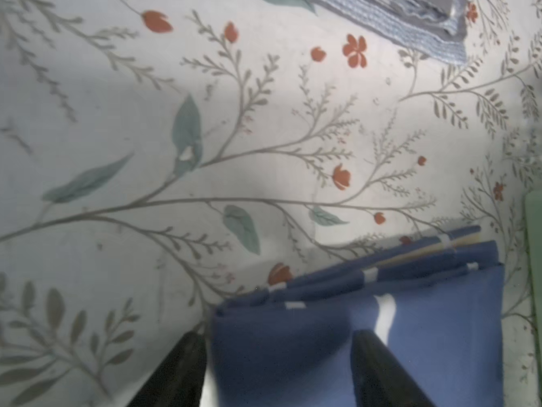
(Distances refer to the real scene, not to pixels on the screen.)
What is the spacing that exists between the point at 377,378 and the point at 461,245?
0.433ft

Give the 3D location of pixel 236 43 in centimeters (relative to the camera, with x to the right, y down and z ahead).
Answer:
(-1.4, -6.1, 10.8)

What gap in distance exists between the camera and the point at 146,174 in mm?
97

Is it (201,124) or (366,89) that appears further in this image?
(366,89)

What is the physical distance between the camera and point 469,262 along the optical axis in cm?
16.6

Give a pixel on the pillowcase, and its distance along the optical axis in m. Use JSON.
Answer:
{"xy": [349, 297], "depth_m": 0.121}

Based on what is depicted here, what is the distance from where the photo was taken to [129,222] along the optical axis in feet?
0.312

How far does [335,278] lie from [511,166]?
168 mm

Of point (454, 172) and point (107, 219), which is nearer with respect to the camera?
point (107, 219)

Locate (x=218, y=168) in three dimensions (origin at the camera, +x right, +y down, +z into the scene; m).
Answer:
(-0.021, -0.013, 0.107)

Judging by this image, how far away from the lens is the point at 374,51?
138 millimetres

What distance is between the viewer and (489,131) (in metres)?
0.181

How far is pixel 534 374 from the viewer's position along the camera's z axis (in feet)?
0.685

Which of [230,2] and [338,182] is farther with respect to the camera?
[338,182]

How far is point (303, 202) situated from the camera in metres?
0.123

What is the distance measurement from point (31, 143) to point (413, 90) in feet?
0.570

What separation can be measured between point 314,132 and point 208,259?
0.070 meters

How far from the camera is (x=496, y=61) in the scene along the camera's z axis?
183 mm
